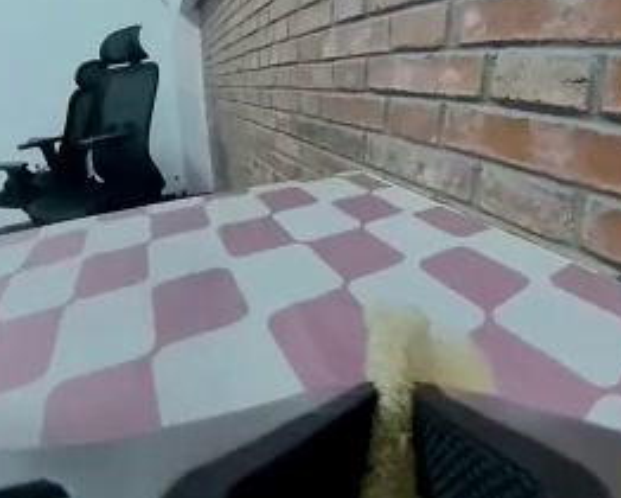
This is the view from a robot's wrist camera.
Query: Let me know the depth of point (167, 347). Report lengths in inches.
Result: 8.8 inches
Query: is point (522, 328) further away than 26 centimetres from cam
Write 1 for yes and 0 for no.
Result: 0
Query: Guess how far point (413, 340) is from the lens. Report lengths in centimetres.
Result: 11.7 centimetres
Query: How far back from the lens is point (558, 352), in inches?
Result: 7.0 inches
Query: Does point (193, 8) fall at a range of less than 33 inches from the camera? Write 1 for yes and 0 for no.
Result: 0
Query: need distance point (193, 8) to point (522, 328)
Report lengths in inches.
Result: 103.9 inches
